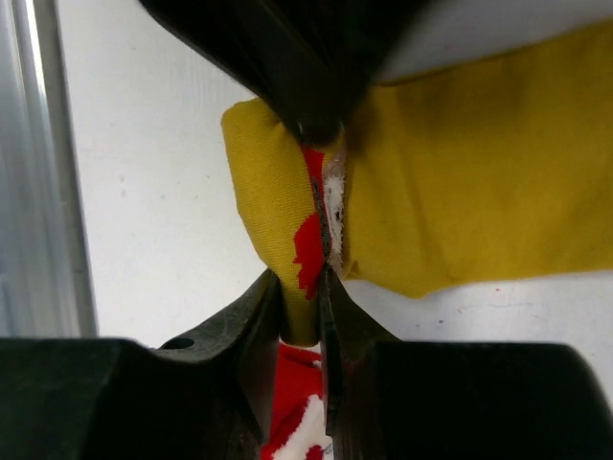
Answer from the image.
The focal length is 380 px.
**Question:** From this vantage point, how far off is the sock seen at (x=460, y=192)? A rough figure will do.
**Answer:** 14 centimetres or so.

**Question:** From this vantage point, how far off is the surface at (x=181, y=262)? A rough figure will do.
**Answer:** 20 centimetres or so.

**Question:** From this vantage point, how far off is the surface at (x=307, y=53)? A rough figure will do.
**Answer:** 9 centimetres or so.

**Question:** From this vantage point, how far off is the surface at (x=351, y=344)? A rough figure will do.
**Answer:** 7 centimetres or so.

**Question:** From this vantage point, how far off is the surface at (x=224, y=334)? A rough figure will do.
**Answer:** 8 centimetres or so.

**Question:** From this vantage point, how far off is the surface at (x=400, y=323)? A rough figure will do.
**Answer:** 17 centimetres or so.

